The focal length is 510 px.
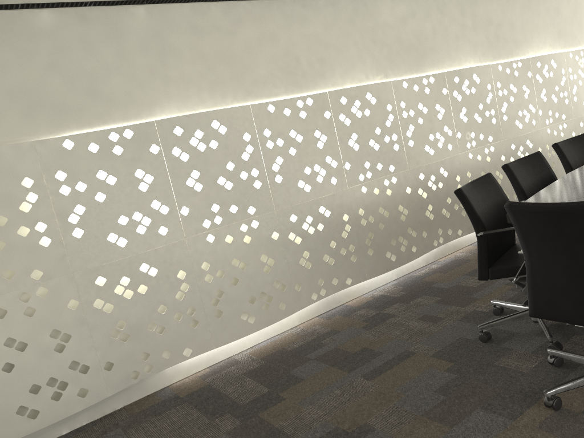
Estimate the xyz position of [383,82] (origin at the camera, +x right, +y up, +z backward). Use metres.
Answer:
(0.65, 0.96, -3.57)

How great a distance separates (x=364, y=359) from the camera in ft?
8.33

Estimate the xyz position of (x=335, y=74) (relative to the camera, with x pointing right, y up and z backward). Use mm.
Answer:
(296, 975, -3426)

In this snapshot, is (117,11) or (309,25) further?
(309,25)

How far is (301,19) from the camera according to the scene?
10.7 ft

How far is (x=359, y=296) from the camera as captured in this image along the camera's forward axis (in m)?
3.53

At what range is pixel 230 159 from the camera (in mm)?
2920

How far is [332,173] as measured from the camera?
10.9 ft

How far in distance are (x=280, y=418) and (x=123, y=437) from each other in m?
0.75

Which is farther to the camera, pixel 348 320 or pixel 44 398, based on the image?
pixel 348 320

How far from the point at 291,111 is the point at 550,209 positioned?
188 centimetres

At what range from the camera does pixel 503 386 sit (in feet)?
6.62

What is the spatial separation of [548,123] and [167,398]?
417 cm

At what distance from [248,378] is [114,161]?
1310 millimetres

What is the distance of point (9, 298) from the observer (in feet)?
7.62

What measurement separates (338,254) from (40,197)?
1815 mm

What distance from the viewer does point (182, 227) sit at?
2.76 m

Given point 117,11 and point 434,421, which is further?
point 117,11

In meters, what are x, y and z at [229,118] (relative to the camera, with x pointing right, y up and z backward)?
(-0.36, 0.58, -2.90)

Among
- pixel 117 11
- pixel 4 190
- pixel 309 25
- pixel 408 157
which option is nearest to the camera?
pixel 4 190

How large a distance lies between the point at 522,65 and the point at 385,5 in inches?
64.5

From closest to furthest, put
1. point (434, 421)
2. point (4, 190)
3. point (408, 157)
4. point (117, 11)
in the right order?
point (434, 421)
point (4, 190)
point (117, 11)
point (408, 157)

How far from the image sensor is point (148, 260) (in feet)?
8.65
